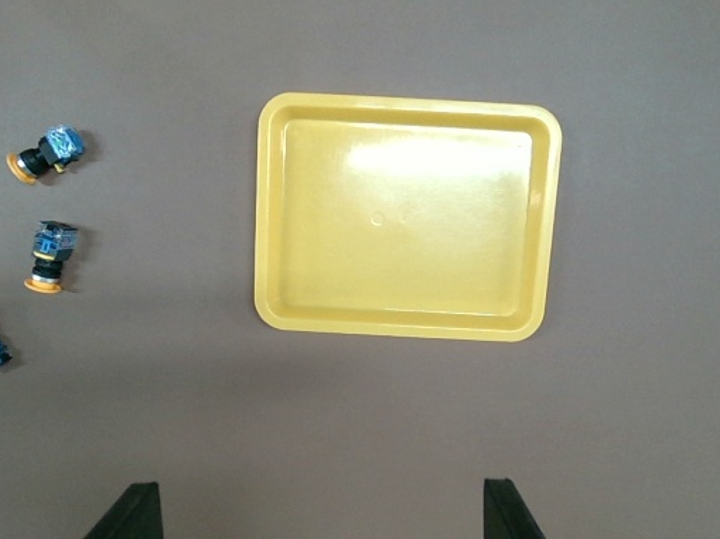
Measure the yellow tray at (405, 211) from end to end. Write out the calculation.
Real size ≈ 33.1 cm
Opposite edges: (257, 209), (551, 224)
Size in the image = √((551 - 257)² + (224 - 209)²) = 294 px
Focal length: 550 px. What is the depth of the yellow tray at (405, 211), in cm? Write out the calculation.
Distance = focal length × real size / size in the image = 550 × 33.1 / 294 = 61.9 cm
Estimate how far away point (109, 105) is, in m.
0.628
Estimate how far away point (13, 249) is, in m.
0.656
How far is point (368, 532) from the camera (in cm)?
70.1
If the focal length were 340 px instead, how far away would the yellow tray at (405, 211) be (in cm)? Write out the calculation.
Distance = focal length × real size / size in the image = 340 × 33.1 / 294 = 38.3 cm
